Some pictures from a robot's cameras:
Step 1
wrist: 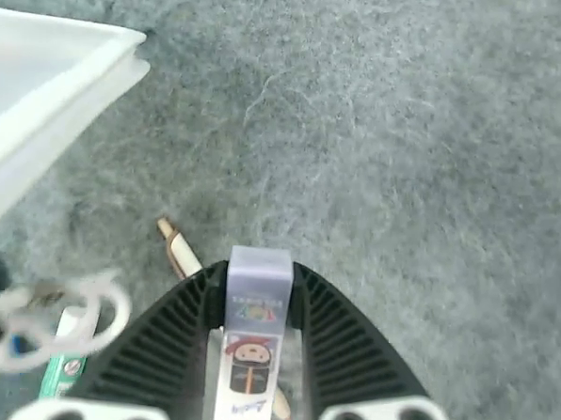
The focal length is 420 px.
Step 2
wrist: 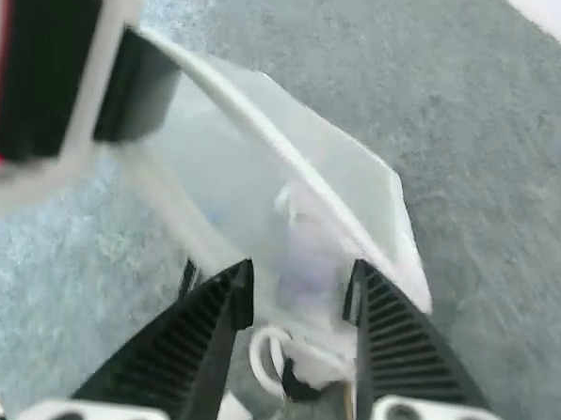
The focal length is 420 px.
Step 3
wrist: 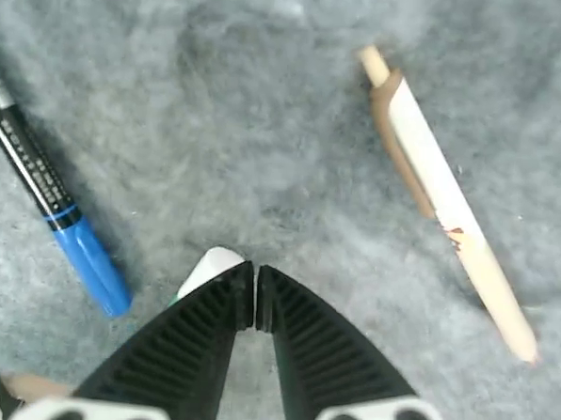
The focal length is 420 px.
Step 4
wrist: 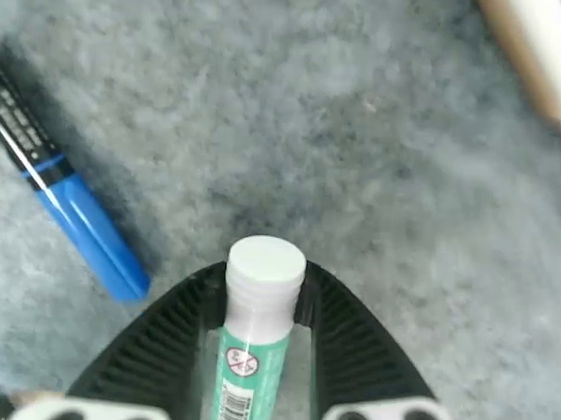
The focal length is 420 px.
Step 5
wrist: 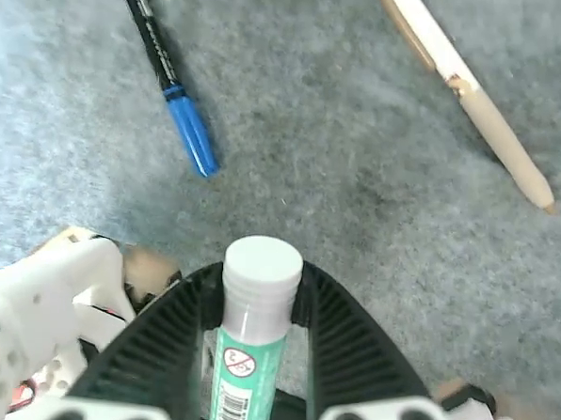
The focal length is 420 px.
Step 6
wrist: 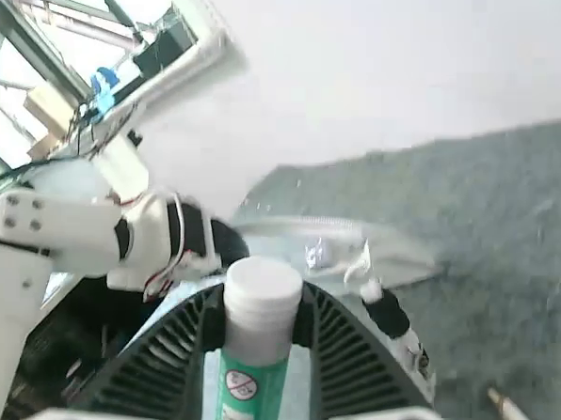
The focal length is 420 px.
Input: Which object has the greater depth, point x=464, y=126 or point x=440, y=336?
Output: point x=464, y=126
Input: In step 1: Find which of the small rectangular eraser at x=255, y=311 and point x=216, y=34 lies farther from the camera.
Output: point x=216, y=34
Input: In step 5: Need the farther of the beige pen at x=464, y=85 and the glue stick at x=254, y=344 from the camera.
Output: the beige pen
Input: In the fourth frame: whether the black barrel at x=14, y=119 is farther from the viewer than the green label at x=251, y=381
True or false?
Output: false
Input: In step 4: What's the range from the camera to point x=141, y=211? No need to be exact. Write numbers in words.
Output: twelve centimetres
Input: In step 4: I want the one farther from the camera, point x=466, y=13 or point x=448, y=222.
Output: point x=448, y=222
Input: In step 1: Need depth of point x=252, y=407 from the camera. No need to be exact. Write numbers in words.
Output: thirteen centimetres
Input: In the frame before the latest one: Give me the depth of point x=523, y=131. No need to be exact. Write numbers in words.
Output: twenty centimetres
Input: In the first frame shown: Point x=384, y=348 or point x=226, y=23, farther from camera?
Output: point x=226, y=23
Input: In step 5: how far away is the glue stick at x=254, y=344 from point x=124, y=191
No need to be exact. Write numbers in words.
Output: fifteen centimetres
